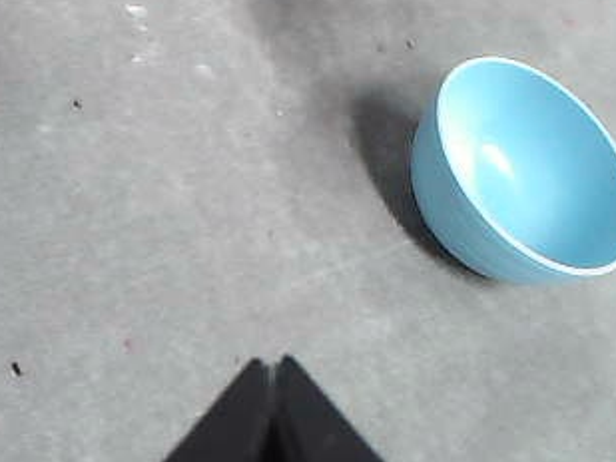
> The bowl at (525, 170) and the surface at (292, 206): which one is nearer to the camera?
The surface at (292, 206).
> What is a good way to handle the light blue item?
Pinch it gently by the rim, with one finger inside and one outside.
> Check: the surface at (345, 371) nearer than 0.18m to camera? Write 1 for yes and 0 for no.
0
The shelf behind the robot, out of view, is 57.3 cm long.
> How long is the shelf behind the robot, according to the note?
57.3 cm long
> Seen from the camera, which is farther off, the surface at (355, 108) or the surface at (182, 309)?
The surface at (355, 108).
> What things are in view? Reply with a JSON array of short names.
["bowl", "dark gripper fingers", "grey surface"]
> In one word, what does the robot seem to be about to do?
Grasping
